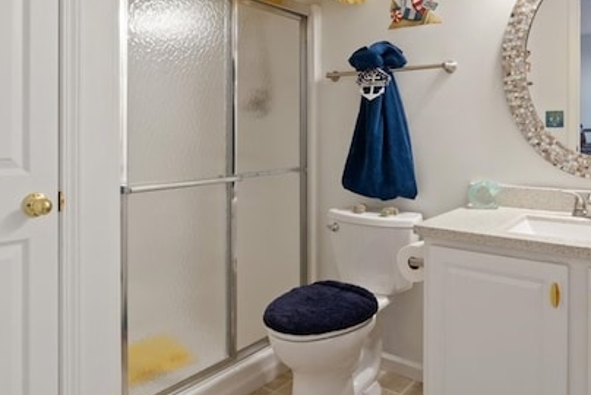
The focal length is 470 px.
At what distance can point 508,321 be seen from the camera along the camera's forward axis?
1.43 meters

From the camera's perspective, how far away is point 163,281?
1.90 m

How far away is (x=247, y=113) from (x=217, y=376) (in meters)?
1.16

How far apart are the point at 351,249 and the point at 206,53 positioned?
1065mm

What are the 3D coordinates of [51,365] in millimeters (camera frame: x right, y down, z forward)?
(-725, 494, 1492)

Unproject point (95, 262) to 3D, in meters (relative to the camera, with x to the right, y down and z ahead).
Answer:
(-0.63, 0.20, 1.55)

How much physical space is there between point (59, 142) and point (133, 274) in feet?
1.90

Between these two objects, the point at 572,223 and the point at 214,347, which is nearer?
the point at 572,223

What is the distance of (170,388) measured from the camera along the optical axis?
1.93 meters

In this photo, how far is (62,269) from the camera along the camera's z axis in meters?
1.48

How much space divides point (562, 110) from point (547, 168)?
235 millimetres

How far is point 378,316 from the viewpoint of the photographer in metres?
2.20

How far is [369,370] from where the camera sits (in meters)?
2.10

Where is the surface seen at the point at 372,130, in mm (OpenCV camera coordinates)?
(350, -304, 2074)

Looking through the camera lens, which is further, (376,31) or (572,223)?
(376,31)

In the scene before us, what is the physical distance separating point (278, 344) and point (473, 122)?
1.21 m

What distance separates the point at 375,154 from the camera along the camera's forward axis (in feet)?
6.81

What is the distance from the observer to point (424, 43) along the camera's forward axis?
2.06 meters

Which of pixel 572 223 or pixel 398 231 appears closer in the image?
pixel 572 223

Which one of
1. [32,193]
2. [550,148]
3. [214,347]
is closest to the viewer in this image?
[32,193]

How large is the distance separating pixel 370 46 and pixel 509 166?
84cm

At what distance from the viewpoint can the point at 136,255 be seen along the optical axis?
179cm

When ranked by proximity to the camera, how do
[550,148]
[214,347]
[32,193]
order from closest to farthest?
[32,193] < [550,148] < [214,347]
